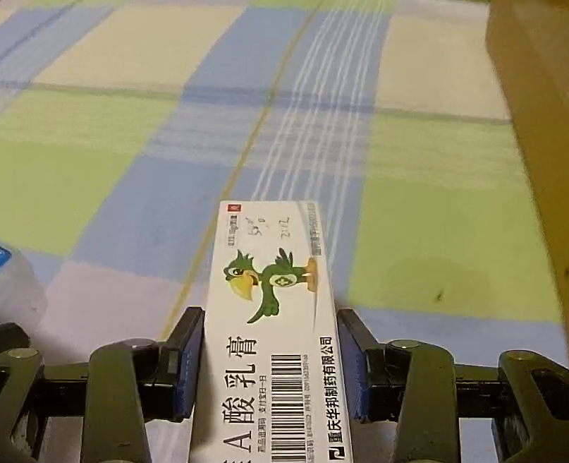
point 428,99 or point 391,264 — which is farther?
point 428,99

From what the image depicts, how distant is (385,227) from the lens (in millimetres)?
282

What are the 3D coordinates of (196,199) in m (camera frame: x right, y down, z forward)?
(-0.051, -0.018, 0.303)

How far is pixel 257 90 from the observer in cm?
39.0

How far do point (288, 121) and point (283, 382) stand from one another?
261 mm

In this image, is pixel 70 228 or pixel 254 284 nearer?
pixel 254 284

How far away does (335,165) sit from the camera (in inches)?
12.69

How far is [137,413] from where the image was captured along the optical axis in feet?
0.243

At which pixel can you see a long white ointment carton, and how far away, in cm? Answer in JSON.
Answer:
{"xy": [275, 328], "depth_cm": 13.5}

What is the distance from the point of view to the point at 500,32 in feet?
1.248

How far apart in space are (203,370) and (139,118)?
0.282m

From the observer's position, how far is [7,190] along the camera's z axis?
312mm

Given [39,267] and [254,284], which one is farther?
[39,267]

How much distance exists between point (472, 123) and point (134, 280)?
9.86 inches

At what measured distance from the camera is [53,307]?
243 millimetres

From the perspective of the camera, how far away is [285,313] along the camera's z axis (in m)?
0.139

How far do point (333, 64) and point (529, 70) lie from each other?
170 mm

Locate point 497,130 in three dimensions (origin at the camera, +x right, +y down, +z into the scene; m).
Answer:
(0.151, -0.069, 0.347)
